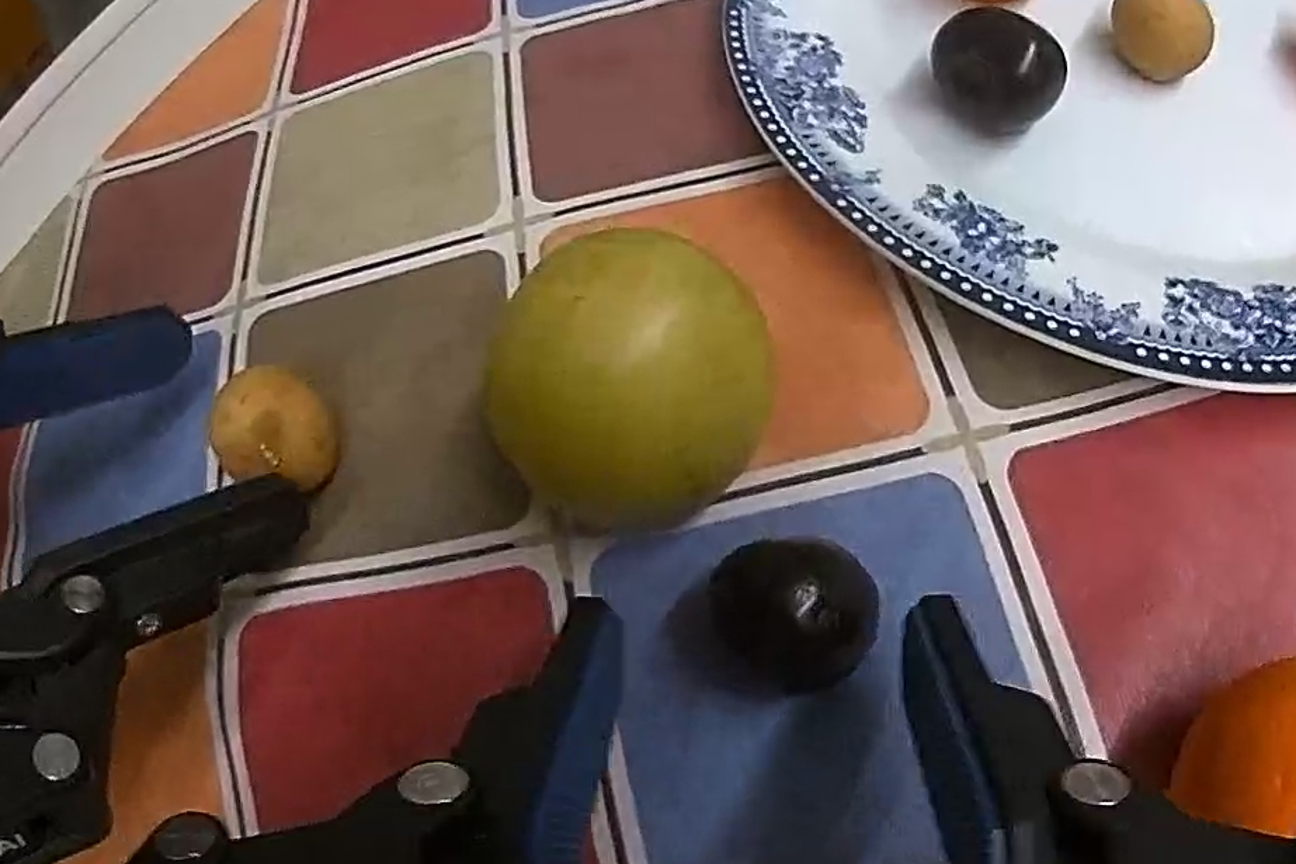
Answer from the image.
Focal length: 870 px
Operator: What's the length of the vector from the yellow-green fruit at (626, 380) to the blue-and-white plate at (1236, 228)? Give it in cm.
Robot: about 13.8 cm
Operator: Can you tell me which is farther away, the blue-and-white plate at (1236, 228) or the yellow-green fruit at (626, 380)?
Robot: the blue-and-white plate
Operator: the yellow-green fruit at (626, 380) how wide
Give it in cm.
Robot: about 4.5 cm
